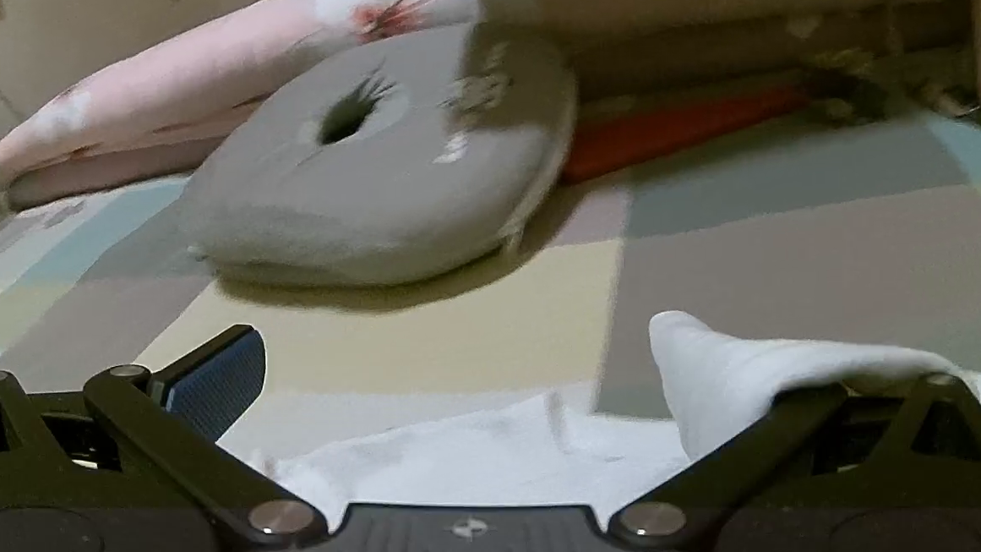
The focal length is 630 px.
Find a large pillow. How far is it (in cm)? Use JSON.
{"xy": [413, 155], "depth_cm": 43.0}
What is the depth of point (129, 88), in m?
0.808
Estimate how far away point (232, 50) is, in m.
0.708
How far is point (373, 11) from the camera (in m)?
0.626
